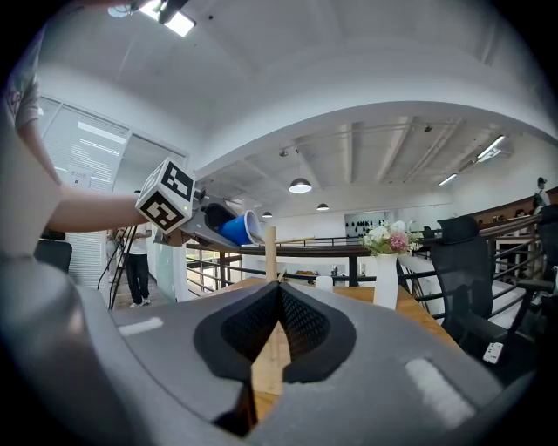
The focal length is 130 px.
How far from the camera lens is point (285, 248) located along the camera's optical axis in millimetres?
1060

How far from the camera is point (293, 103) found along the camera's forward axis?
1150mm

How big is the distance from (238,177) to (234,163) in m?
1.104

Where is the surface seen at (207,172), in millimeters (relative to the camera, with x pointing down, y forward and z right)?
(-715, 1843, -1151)

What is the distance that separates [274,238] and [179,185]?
177 mm

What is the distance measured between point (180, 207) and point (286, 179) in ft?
17.219

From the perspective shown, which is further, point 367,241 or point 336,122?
point 336,122

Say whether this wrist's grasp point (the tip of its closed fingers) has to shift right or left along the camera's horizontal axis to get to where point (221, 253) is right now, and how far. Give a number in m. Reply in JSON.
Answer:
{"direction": "left", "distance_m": 0.676}

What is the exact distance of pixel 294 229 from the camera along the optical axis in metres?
6.775

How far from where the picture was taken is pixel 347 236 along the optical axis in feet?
20.338

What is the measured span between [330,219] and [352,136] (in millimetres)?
3910

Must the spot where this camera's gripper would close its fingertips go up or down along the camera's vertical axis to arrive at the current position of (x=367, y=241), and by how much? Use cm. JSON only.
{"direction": "down", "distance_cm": 4.3}

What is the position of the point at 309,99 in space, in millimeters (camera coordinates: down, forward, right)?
(-1212, 1063, 302)

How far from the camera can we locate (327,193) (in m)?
6.118

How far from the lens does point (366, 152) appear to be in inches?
139.44

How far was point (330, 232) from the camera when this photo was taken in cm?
603.9

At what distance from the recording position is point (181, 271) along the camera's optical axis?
147.1 cm

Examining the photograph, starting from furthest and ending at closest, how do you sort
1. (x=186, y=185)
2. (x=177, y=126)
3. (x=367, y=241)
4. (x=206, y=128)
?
(x=206, y=128) → (x=177, y=126) → (x=367, y=241) → (x=186, y=185)

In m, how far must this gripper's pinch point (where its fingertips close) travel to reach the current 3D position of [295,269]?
6.485

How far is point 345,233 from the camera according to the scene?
230.34 inches

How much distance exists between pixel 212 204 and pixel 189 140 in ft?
7.461

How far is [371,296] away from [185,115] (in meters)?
3.072

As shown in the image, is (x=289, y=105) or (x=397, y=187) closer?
(x=289, y=105)

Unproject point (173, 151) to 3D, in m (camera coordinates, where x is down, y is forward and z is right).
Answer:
(-0.961, 1.461, -1.551)

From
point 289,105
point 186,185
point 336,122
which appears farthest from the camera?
point 289,105

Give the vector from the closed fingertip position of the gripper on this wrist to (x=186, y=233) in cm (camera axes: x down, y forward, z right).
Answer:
(-2.6, 8.4, -15.0)

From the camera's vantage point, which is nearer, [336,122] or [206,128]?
[336,122]
